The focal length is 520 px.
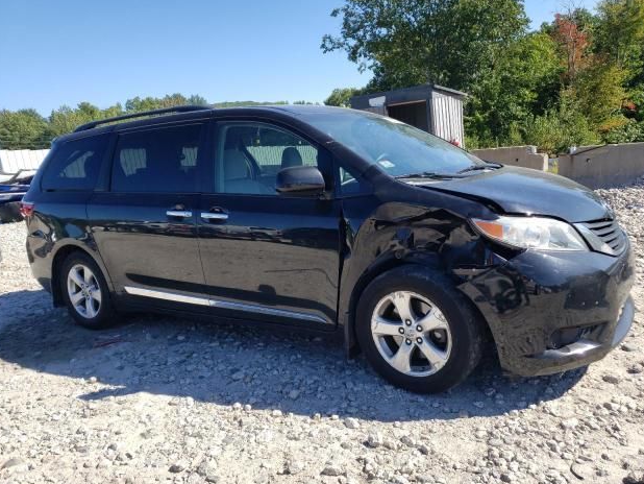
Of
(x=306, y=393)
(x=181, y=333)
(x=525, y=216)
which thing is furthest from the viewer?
(x=181, y=333)

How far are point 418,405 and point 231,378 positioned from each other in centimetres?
134

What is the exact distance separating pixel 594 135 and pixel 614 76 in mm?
5972

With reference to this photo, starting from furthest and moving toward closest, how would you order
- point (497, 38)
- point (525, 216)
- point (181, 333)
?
1. point (497, 38)
2. point (181, 333)
3. point (525, 216)

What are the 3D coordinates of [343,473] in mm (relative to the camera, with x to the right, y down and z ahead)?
(104, 1123, 2530)

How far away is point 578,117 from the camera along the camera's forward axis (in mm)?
19128

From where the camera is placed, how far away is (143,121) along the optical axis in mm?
4450

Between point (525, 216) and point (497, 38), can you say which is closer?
point (525, 216)

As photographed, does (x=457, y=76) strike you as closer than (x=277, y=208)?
No

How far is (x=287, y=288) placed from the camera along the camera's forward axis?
3.53m

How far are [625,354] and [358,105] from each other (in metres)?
12.6

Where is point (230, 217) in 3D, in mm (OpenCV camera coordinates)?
(-645, -173, 3683)

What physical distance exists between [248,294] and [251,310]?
12cm

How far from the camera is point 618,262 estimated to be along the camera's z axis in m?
2.89

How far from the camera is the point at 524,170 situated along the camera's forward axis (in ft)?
12.6

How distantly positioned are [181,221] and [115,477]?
1.86 meters

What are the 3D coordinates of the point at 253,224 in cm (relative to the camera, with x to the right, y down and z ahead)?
(-47, -12, 357)

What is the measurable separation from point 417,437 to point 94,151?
3764 millimetres

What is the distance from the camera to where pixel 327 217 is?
3291 millimetres

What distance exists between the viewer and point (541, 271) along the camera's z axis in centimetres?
268

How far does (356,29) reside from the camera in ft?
81.1

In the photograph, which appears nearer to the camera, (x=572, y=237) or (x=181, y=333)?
(x=572, y=237)

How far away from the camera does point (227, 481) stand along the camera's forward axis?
8.39ft
